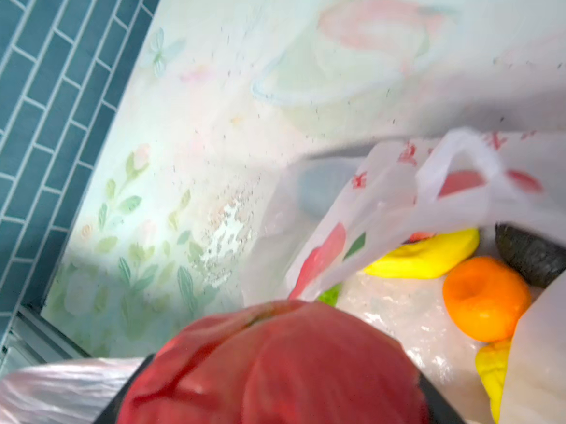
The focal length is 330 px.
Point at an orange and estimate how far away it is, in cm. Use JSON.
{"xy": [487, 294], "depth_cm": 25.2}
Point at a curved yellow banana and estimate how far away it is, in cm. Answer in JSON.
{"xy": [423, 260], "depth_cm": 29.5}
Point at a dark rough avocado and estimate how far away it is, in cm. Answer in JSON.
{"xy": [532, 256], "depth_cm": 25.1}
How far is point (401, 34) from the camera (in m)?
0.407
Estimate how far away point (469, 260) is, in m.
0.282
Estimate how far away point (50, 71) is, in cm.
57.8
